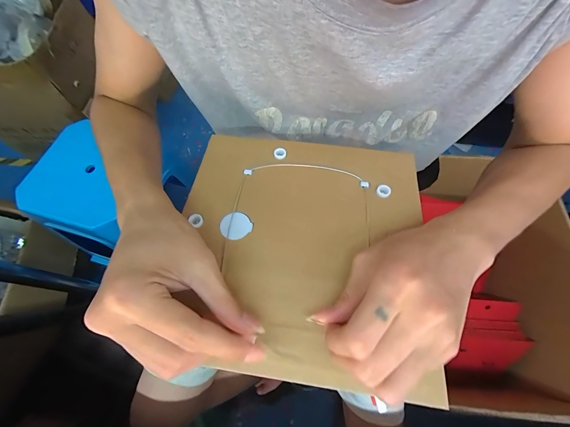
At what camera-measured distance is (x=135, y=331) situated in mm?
148

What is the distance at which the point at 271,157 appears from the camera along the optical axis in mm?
280

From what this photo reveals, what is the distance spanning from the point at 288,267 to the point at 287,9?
182mm

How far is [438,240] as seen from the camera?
0.185 m

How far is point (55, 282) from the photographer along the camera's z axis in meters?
0.692

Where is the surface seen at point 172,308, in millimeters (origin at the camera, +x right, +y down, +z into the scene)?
(-62, 53, 147)

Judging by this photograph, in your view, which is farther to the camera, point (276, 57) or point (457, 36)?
point (276, 57)

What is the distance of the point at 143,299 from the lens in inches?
5.57

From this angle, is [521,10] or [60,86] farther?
[60,86]

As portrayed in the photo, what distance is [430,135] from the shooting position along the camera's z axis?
28.4 centimetres

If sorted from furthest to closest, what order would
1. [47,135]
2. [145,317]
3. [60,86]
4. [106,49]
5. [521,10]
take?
[47,135]
[60,86]
[106,49]
[521,10]
[145,317]

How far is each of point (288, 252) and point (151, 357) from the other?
0.401ft

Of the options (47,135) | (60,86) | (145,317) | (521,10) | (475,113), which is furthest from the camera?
(47,135)

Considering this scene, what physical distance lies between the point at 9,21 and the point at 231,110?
107.9cm

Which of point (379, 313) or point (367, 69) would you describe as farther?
point (367, 69)

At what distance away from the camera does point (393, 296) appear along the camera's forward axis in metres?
0.147

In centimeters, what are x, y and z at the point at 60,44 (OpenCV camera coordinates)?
(-69.0, -52.0, 79.4)

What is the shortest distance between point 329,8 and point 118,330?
22.0 cm

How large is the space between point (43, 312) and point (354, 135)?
3.021ft

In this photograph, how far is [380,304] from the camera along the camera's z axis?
14.7 cm

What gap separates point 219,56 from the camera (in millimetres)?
213

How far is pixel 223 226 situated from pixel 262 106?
128 mm

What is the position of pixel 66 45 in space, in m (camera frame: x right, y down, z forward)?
(-0.688, -0.531, 0.815)
